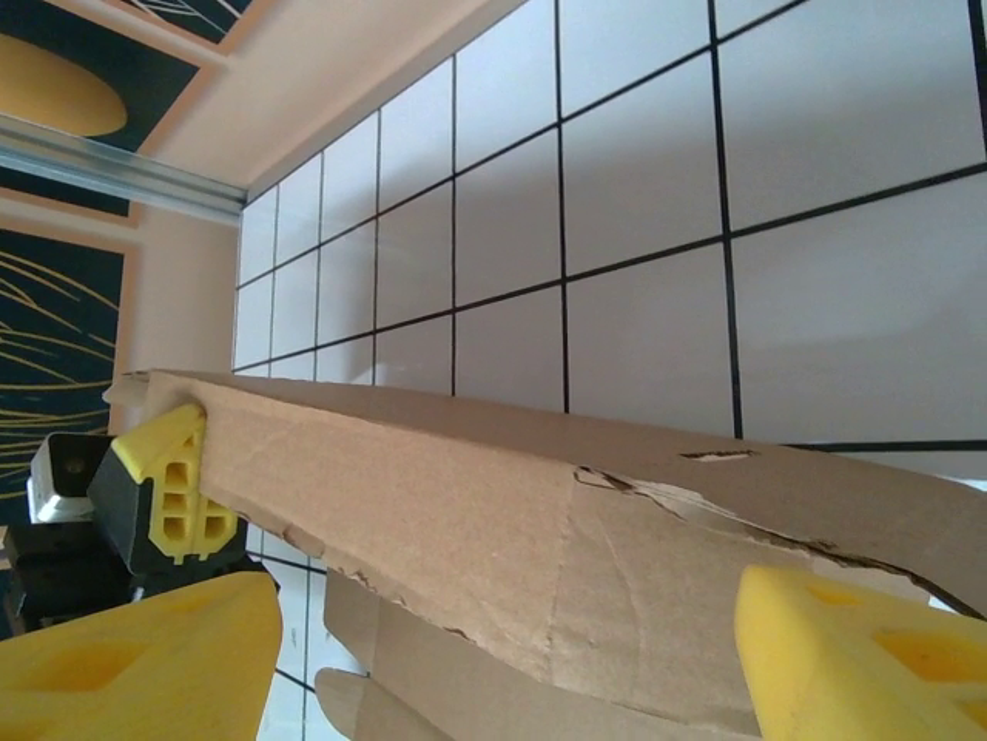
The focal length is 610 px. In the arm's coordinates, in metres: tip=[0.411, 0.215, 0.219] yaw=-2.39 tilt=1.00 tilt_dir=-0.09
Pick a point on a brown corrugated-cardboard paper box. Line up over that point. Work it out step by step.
Brown corrugated-cardboard paper box: pixel (535, 564)
Spot straight below the gripper: (663, 577)
Error right in the image ≈ -0.028 m
Error up in the image ≈ 0.001 m
Image right, in the arm's axes = (cos(yaw), sin(yaw)) = (cos(-2.39), sin(-2.39)) = (-0.731, -0.683)
Image up, in the arm's axes = (-sin(yaw), cos(yaw)) = (0.683, -0.731)
Move = error right × image right + error up × image up = -0.028 × (-0.731, -0.683) + 0.001 × (0.683, -0.731) = (0.021, 0.018) m
New position = tip + move = (0.411, 0.215) + (0.021, 0.018) = (0.432, 0.233) m
Distance to move = √(0.021² + 0.018²) = 0.028 m
Lined up before the move (within 0.02 m)? 0.028 ≥ 0.02, so no
